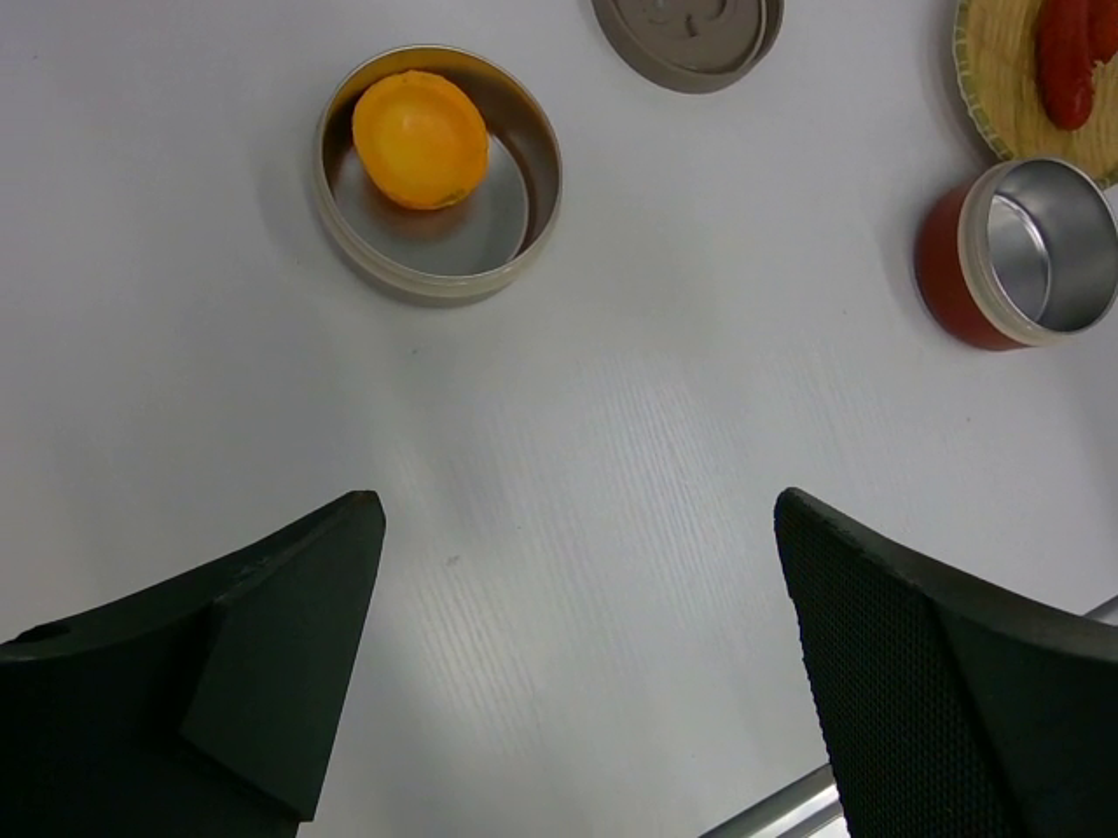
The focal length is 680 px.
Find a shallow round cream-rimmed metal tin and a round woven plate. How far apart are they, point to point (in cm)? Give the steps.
Shallow round cream-rimmed metal tin: pixel (456, 254), depth ≈ 35.2 cm
Round woven plate: pixel (996, 30), depth ≈ 46.0 cm
Gap across the image ≈ 39.3 cm
Depth gap = 46.0 − 35.2 = 10.8 cm
Straight-line distance = √(gap across the image² + depth gap²) = √(39.3² + 10.8²) = 40.8 cm
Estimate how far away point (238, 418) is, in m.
0.321
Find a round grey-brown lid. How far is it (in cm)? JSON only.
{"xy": [689, 44], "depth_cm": 39.6}
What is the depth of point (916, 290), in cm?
43.9
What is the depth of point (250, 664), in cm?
9.2
